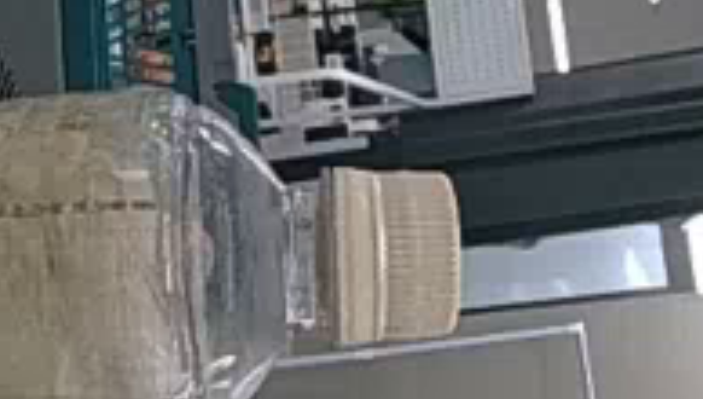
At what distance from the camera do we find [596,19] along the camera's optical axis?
552.0 centimetres

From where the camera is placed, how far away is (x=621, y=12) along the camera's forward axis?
16.583 feet

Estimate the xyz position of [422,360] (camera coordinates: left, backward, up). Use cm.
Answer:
(-19.7, -218.9, -45.4)

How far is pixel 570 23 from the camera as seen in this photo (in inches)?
240.37

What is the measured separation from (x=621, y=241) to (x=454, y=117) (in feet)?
2.956

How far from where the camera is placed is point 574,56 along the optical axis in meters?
6.042

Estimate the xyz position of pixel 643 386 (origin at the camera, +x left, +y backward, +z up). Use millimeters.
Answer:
(-786, -2121, -506)

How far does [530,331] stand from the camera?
209.3cm

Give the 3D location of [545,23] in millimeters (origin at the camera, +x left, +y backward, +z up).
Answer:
(-1561, -6630, 1407)

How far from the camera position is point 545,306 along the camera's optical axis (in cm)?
222.4

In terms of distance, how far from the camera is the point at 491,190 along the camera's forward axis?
158.6 centimetres

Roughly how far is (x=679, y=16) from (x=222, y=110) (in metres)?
4.135

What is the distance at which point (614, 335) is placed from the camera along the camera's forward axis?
7.083 ft

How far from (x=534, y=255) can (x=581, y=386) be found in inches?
15.52

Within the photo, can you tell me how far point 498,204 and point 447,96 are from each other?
245mm

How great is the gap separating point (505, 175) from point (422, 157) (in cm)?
17.3

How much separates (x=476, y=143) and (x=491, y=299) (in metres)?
0.855

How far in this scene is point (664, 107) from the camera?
151.7 centimetres
